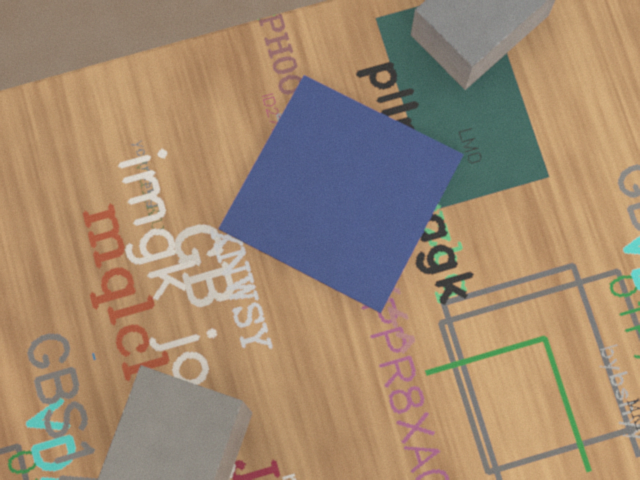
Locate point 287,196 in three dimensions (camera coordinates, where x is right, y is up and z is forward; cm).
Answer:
(-1.4, 1.9, 52.8)

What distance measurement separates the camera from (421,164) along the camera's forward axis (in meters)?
0.53

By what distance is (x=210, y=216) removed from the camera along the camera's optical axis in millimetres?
529

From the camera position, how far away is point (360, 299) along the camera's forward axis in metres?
0.52

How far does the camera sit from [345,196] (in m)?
0.53

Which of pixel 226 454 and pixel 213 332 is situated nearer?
pixel 226 454

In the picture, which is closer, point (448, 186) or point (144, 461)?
point (144, 461)

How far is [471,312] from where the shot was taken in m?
0.52

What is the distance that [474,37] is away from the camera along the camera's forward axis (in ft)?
1.69

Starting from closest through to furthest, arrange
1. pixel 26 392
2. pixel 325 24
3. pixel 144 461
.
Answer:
pixel 144 461
pixel 26 392
pixel 325 24

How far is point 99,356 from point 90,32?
50.6cm

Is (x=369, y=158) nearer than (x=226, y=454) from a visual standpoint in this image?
No

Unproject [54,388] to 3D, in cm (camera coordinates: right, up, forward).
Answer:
(-11.1, -6.2, 51.4)

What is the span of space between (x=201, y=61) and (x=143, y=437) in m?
0.18

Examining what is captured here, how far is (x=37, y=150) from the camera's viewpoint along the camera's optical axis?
0.54 m

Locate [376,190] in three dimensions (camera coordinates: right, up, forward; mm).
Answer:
(24, 21, 529)

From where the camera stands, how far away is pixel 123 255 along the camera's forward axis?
52.6cm

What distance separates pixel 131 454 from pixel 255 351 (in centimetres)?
8.6

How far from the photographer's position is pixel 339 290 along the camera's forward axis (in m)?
0.52

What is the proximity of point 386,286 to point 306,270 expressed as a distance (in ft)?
0.11

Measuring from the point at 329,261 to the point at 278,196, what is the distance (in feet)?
0.12

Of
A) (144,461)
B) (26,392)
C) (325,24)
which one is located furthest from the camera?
(325,24)

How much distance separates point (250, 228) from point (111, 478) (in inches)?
5.08
